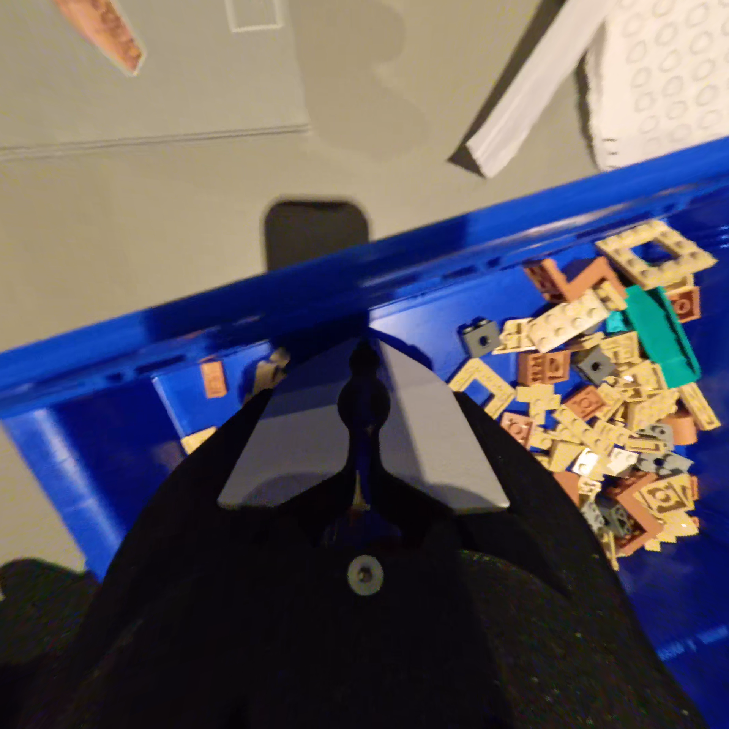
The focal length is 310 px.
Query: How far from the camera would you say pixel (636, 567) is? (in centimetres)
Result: 17.7 centimetres
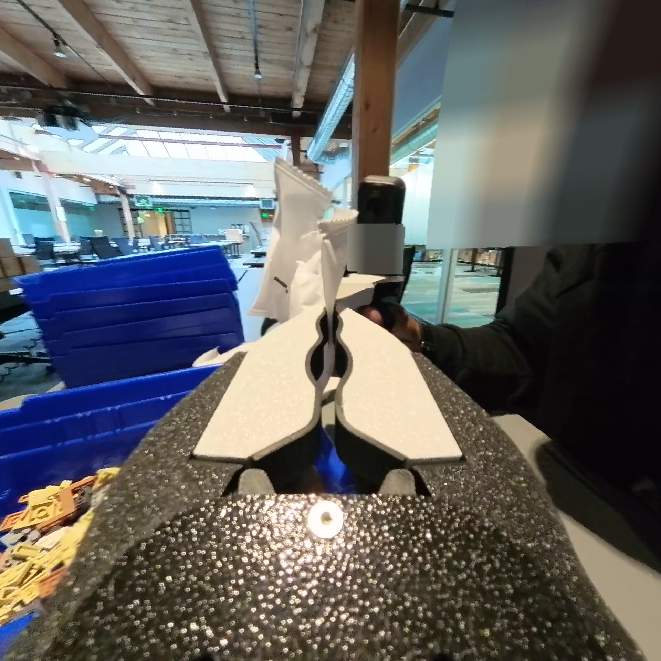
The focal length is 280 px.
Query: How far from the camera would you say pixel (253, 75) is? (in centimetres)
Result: 440.1 centimetres
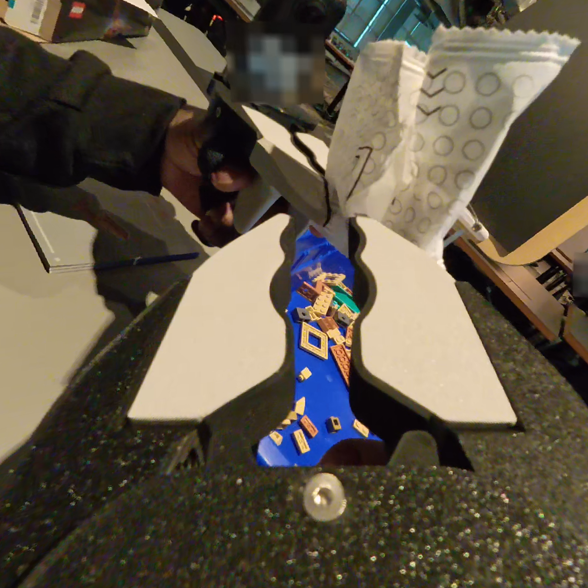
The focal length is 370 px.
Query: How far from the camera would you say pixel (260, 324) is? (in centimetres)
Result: 8.4 centimetres
